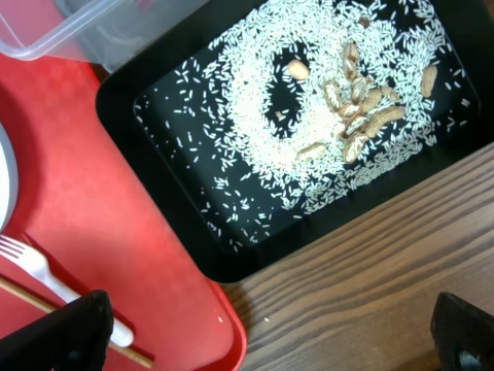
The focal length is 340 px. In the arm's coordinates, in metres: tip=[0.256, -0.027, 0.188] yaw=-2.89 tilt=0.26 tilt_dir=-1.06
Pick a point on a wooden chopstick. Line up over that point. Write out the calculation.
Wooden chopstick: pixel (1, 282)
Where the gripper would land: (288, 186)
Error right in the picture ≈ -0.288 m
Error up in the picture ≈ -0.107 m
Picture right, in the arm's axes = (cos(yaw), sin(yaw)) = (cos(-2.89), sin(-2.89)) = (-0.969, -0.249)
Picture up, in the arm's axes = (-sin(yaw), cos(yaw)) = (0.249, -0.969)
Move = error right · picture right + error up · picture up = -0.288 · (-0.969, -0.249) + (-0.107) · (0.249, -0.969) = (0.252, 0.175) m
Target = tip + move = (0.256, -0.027) + (0.252, 0.175) = (0.508, 0.148) m
Length of the move = √(0.252² + 0.175²) = 0.307 m
Lined up to begin with (within 0.02 m)? 0.307 ≥ 0.02, so no
